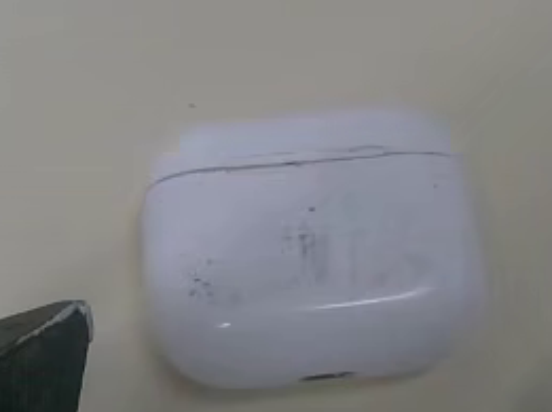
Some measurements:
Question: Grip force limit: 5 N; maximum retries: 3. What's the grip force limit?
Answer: 5 N

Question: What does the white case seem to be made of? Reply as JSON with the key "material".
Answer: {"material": "plastic"}

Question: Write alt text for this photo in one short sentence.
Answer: A scuffed, glossy white case with rounded corners lies on a plain pale surface.

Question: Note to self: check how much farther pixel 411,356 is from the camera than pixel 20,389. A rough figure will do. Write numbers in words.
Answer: one inch

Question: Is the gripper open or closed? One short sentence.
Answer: I can't tell for sure, as only one dark tip shows at the lower left edge.

